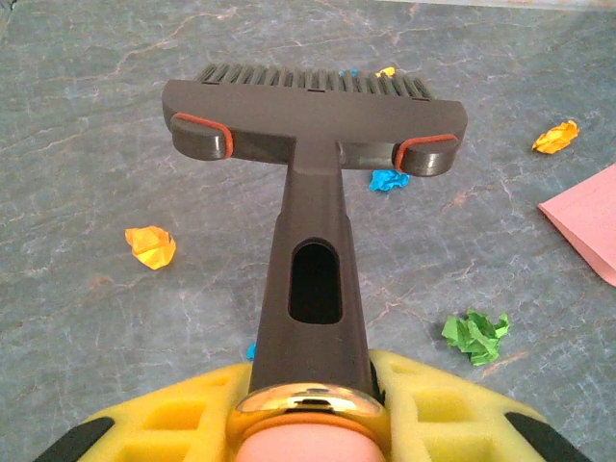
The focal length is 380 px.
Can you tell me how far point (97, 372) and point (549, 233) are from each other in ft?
1.53

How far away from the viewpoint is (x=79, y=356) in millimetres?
322

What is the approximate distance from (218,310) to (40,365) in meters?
0.15

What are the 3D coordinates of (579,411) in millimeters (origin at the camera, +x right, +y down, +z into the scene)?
(247, 160, 335)

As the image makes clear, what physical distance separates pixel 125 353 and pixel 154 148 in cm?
21.8

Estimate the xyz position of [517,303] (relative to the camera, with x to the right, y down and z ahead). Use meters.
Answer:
(0.213, 0.071, 0.374)

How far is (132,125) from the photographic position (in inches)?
16.85

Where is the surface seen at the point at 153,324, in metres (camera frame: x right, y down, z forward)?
(-0.134, 0.083, 0.338)

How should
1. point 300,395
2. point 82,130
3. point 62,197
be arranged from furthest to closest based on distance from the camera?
point 82,130 → point 62,197 → point 300,395

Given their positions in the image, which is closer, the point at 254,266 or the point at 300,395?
the point at 300,395

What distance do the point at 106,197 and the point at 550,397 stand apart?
466 mm

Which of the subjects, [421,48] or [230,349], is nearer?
[230,349]

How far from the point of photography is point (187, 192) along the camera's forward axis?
39.6 centimetres

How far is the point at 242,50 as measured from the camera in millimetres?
492

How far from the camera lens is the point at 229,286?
35.8cm

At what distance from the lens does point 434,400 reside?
0.233 ft

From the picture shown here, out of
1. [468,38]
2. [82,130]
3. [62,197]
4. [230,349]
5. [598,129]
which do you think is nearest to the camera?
[230,349]

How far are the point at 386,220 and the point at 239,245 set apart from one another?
156 mm

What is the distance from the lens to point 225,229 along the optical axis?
0.38 meters

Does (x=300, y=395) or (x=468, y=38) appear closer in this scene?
(x=300, y=395)

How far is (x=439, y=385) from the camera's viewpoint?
0.237 ft

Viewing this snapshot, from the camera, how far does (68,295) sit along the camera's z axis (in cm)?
34.2

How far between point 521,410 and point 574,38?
69.6 centimetres
